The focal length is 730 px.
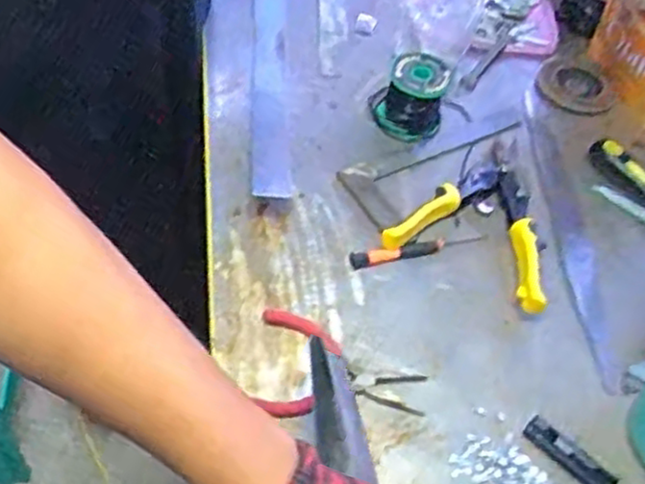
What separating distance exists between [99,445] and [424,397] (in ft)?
2.869

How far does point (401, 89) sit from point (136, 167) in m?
0.312

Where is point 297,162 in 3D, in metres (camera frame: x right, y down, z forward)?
(-0.028, -0.086, 0.788)

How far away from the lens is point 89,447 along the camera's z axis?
1.312 metres

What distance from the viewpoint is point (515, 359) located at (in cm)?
67.2

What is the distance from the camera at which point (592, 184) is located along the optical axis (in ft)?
2.672

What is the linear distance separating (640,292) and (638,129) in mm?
245

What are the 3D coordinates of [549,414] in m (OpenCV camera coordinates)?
(0.194, 0.148, 0.636)

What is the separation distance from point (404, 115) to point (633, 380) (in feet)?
1.188

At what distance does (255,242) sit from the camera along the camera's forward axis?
2.396 feet

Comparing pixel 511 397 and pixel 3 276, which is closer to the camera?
pixel 3 276

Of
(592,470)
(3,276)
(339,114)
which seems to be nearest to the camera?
(3,276)

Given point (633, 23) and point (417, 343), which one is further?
point (633, 23)

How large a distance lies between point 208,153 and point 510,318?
0.363 metres

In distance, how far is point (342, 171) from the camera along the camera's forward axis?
78.3cm

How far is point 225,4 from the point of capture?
0.960m

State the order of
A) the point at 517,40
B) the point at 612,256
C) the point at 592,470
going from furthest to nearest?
the point at 517,40 > the point at 612,256 > the point at 592,470

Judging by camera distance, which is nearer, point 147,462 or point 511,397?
point 511,397

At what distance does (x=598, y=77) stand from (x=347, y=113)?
1.022 feet

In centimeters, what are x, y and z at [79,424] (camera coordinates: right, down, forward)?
(-45.5, 34.2, 132.6)

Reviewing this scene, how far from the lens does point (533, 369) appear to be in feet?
2.187

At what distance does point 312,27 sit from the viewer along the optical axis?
0.917 m

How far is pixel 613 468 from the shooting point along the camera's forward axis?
2.015ft
